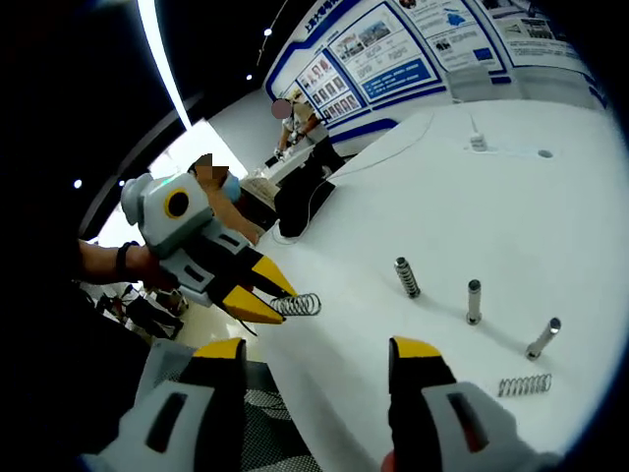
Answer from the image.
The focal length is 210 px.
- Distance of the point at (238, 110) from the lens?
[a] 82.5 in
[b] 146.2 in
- [b]
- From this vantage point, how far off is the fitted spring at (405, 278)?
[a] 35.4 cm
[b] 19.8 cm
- [b]
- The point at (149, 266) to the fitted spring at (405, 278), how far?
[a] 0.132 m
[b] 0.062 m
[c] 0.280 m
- [c]
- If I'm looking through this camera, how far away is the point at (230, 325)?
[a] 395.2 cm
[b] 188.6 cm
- [b]
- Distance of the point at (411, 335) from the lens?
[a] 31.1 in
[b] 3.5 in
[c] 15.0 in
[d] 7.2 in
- [d]
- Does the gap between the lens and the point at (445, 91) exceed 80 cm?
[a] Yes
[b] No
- [a]
